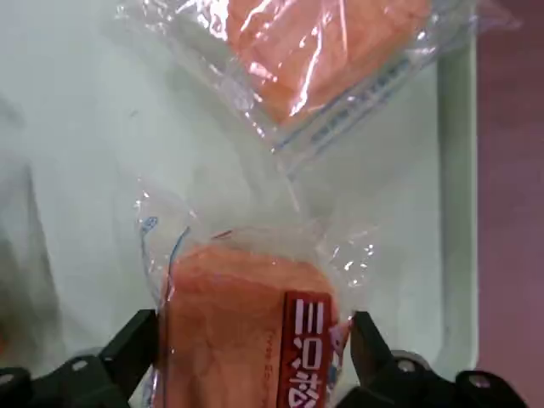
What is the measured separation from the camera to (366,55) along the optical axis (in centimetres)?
12.2

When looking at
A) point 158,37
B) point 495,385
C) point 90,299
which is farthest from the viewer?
point 90,299

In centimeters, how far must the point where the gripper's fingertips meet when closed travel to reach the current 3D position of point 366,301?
6.4

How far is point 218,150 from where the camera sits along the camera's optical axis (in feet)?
0.567

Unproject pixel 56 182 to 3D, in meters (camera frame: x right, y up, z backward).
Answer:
(-0.119, 0.015, -0.179)

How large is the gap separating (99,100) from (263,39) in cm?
10.2

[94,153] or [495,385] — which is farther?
[94,153]

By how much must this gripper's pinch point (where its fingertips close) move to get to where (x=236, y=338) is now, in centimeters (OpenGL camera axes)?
(-0.6, -0.1, 2.6)

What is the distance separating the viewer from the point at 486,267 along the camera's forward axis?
174 millimetres

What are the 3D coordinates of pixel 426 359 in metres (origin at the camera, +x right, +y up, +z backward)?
(0.086, -0.084, -0.183)

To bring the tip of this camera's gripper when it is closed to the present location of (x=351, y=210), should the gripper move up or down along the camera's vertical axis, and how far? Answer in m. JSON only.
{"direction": "up", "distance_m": 0.050}

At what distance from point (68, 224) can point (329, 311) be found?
15.0 centimetres

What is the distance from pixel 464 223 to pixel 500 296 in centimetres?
4.7

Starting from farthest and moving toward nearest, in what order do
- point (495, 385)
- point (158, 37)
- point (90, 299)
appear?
point (90, 299) → point (158, 37) → point (495, 385)

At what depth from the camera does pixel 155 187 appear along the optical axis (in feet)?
0.581

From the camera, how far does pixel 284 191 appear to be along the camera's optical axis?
17.4 cm

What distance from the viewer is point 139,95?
0.171 metres

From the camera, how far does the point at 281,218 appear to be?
0.176 m

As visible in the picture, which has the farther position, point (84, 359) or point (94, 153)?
point (94, 153)

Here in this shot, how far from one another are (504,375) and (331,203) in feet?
0.450

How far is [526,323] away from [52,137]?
27.5 cm

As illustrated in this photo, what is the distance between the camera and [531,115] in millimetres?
162

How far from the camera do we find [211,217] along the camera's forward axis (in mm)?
178

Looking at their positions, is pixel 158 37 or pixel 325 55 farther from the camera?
pixel 158 37

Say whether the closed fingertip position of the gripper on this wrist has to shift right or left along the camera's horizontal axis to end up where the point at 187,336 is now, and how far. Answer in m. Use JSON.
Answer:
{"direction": "left", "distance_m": 0.026}

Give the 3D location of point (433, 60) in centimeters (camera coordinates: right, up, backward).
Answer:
(7.8, 7.2, -16.0)

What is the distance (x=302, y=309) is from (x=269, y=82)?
0.290ft
